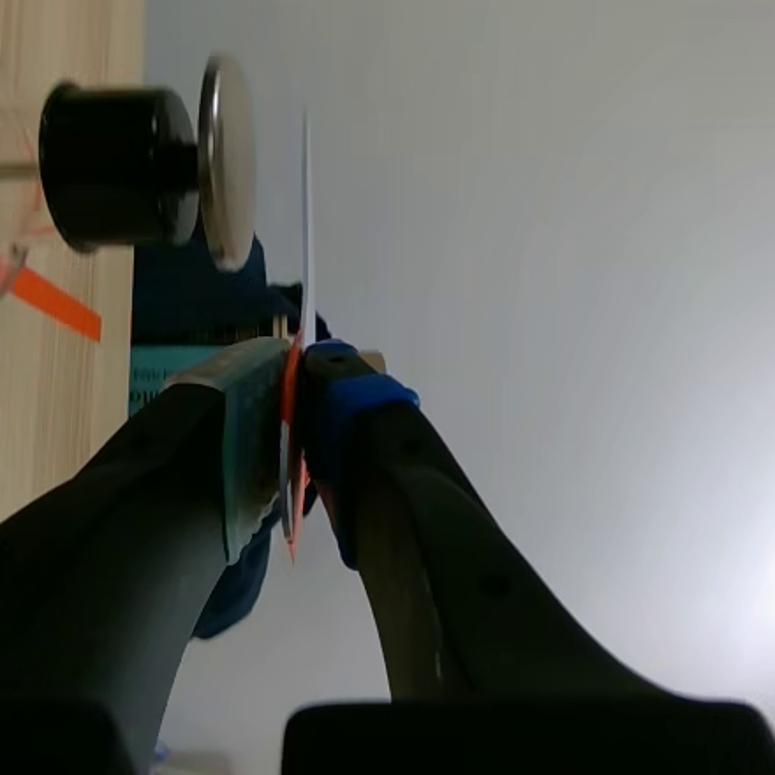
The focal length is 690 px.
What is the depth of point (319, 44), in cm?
90.7
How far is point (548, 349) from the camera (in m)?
1.161
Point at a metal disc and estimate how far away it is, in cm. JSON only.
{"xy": [228, 162], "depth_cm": 15.7}
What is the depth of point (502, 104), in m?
0.952
